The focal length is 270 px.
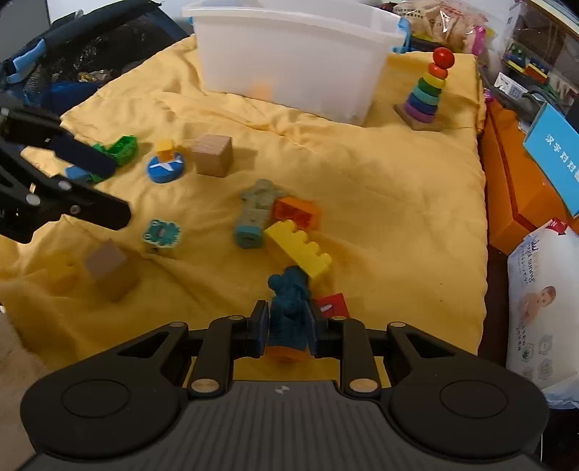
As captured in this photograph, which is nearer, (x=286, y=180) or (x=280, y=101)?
(x=286, y=180)

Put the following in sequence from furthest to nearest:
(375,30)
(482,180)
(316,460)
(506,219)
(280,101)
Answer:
(280,101)
(482,180)
(506,219)
(375,30)
(316,460)

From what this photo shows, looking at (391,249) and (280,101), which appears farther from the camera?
(280,101)

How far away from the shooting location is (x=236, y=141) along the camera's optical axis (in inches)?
10.40

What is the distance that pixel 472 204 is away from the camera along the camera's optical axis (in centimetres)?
23.6

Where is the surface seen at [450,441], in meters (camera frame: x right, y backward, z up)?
(0.032, -0.035, -0.038)

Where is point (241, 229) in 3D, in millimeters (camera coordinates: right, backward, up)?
(-32, -189, 11)

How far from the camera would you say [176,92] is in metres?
0.320

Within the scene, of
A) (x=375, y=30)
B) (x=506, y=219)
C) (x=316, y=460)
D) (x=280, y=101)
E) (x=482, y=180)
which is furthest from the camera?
(x=280, y=101)

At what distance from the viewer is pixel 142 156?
0.813ft

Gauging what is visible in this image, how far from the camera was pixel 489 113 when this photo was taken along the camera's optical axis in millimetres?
332

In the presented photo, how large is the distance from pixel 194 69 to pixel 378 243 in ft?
1.306

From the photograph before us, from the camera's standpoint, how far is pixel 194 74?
0.354 m

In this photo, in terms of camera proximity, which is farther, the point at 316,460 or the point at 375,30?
the point at 375,30

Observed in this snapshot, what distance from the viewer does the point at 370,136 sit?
0.926 feet

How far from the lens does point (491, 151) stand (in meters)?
0.294

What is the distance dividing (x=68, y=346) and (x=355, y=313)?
0.686ft

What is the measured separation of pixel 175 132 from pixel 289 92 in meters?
0.144

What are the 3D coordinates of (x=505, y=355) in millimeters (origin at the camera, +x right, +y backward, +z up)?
(198, -170, -100)

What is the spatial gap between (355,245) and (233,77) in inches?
10.62

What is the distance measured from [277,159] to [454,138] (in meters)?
0.263

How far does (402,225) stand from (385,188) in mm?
43

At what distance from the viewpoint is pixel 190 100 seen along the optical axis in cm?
29.0
